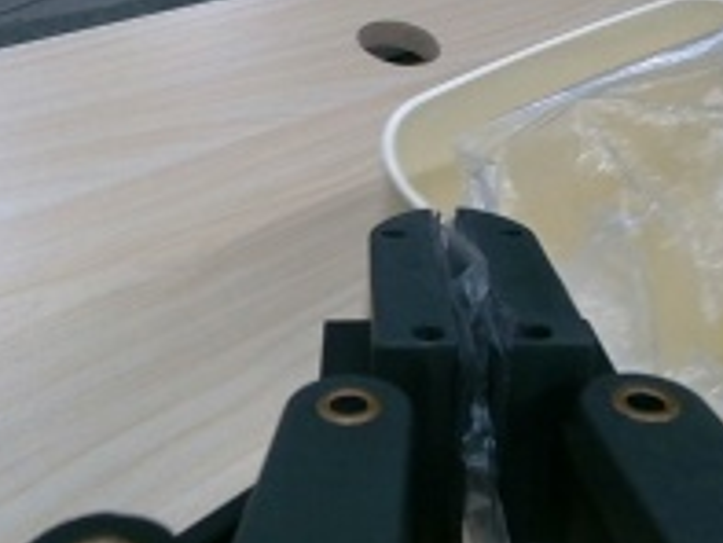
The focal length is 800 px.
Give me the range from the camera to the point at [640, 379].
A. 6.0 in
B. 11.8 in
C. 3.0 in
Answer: C. 3.0 in
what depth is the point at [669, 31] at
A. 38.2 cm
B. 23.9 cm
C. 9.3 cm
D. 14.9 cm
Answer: B. 23.9 cm
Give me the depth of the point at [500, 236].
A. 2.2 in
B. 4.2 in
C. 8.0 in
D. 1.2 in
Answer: B. 4.2 in
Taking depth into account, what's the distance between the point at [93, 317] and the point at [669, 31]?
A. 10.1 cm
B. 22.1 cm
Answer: B. 22.1 cm
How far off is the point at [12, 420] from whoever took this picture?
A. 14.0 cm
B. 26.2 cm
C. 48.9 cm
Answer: B. 26.2 cm
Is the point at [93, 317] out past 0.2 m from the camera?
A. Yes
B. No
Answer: A. Yes
